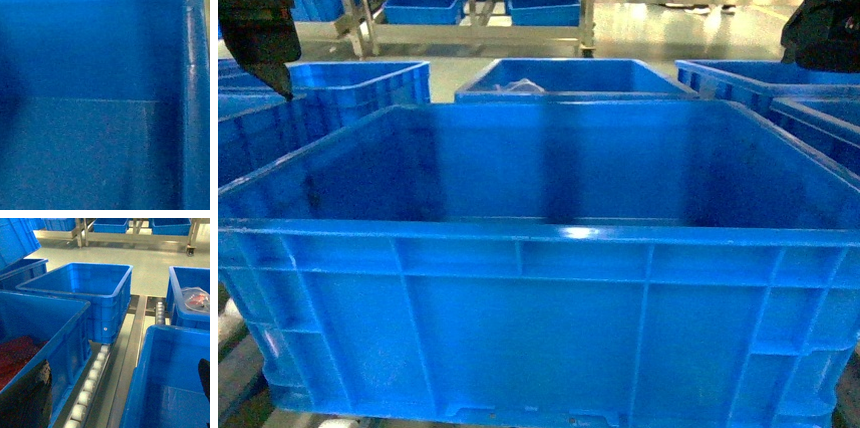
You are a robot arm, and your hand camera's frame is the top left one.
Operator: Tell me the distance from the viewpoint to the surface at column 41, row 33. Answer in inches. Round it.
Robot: Maybe 15 inches.
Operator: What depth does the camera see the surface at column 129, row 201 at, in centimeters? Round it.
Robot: Its depth is about 38 centimeters.
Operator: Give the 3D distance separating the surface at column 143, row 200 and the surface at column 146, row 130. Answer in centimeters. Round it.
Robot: Around 7 centimeters, point to point.
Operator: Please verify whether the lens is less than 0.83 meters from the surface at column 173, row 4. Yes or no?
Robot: yes
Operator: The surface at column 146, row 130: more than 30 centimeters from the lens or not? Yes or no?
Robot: yes
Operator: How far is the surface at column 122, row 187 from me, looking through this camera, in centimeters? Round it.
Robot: The surface at column 122, row 187 sits about 38 centimeters away.
